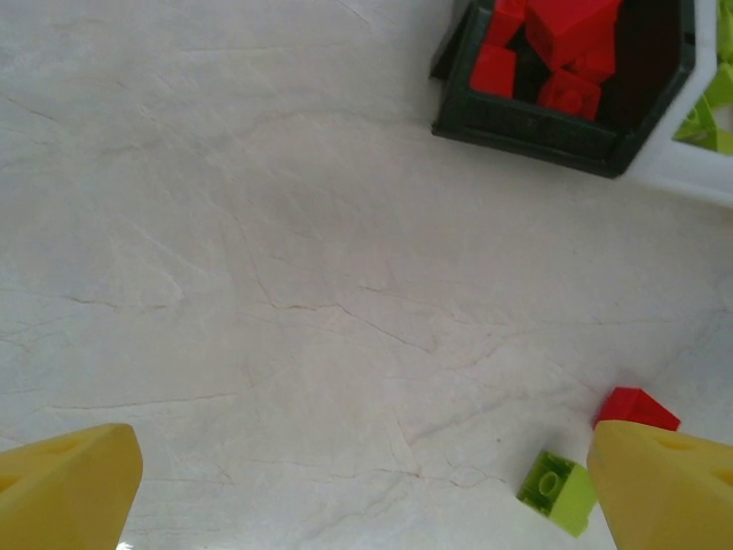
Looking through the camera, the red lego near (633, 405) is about 25 centimetres away.
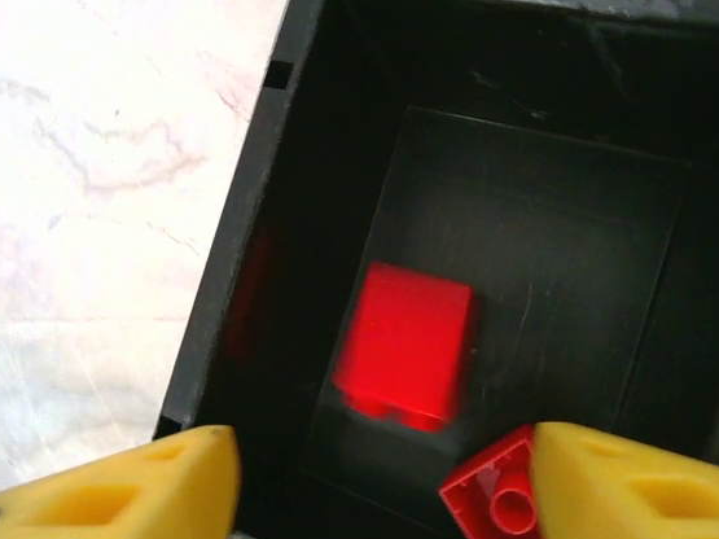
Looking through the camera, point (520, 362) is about 17 centimetres away.
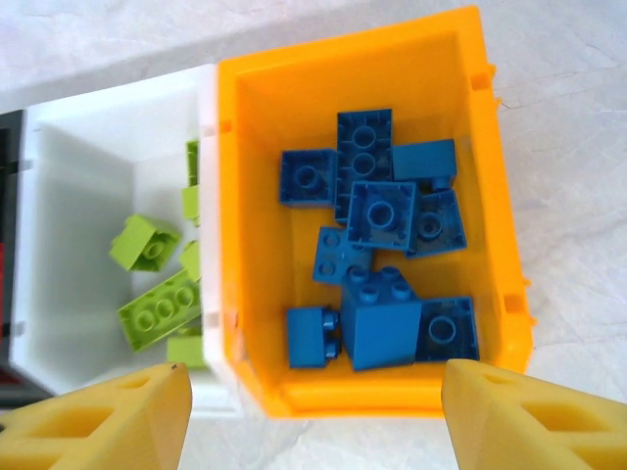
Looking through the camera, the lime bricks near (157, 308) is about 25 centimetres away.
